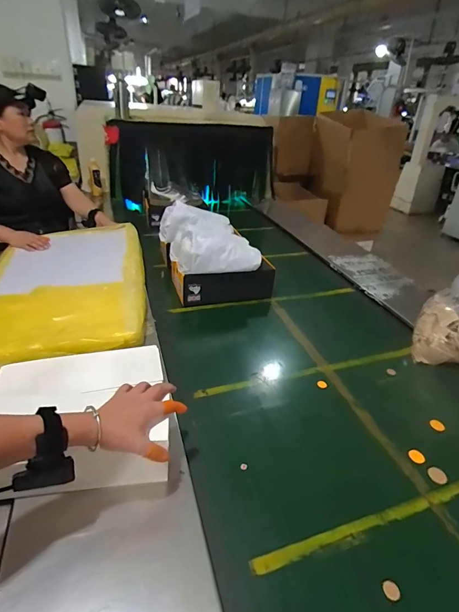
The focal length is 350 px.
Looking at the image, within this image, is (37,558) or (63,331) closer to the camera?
(37,558)

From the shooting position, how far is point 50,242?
1424mm

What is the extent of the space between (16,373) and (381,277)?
1.271m

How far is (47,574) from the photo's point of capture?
50.6cm

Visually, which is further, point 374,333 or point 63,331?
point 374,333

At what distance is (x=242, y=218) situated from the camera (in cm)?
222.9

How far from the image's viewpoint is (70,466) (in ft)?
1.601

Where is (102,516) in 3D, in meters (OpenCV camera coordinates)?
(-0.196, 0.322, 0.567)

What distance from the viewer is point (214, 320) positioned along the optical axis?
1163mm

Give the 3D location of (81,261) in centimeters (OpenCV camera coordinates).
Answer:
(-59.7, -18.3, 141.1)

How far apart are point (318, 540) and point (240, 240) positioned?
0.871 m

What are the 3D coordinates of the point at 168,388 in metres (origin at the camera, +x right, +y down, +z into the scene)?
(-0.106, 0.143, 0.628)

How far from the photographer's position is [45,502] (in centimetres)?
57.3

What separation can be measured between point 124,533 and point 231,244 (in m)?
0.787

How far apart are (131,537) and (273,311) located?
736mm

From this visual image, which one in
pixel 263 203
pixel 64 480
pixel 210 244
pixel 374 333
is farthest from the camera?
pixel 263 203

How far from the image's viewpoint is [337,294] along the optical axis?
4.234ft

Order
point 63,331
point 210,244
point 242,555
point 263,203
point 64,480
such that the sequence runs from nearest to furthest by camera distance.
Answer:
point 64,480 < point 242,555 < point 63,331 < point 210,244 < point 263,203

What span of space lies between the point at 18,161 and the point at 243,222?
1.252 metres

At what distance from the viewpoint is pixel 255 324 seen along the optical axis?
1.159 m

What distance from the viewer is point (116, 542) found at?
544 millimetres

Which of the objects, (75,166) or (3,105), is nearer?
(3,105)

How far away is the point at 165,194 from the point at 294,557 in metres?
1.654
